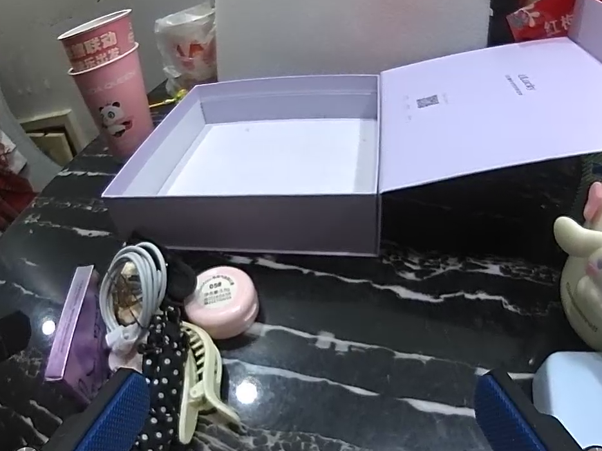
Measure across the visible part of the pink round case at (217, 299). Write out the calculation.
Real size ≈ 4.5 cm
Endpoints: (194, 290), (257, 316)
Size in the image = √((257 − 194)² + (316 − 290)²) = 68 px
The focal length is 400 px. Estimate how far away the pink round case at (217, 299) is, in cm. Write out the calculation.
Depth = focal length × real size ÷ size in the image = 400 × 4.5 ÷ 68 = 26.5 cm
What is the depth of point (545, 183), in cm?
33.5
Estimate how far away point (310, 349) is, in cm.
24.2
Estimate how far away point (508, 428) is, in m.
0.086
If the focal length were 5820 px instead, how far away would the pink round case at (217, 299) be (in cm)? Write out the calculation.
Depth = focal length × real size ÷ size in the image = 5820 × 4.5 ÷ 68 = 385.1 cm
